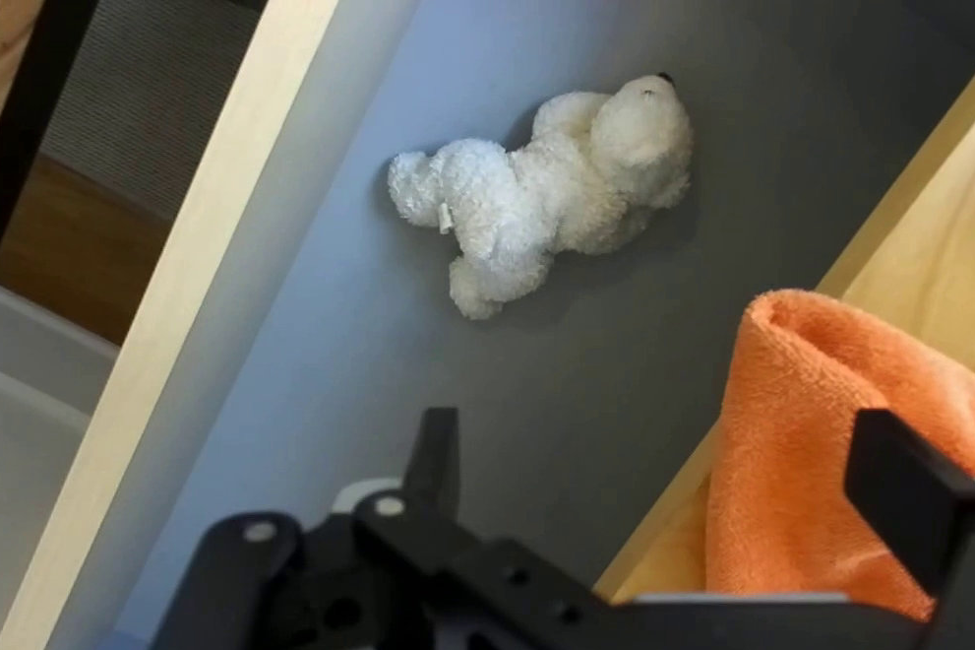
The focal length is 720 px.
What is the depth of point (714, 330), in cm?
53.0
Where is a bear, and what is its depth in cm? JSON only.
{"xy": [557, 191], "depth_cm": 43.0}
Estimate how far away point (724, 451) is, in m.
0.269
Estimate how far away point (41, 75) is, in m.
0.365
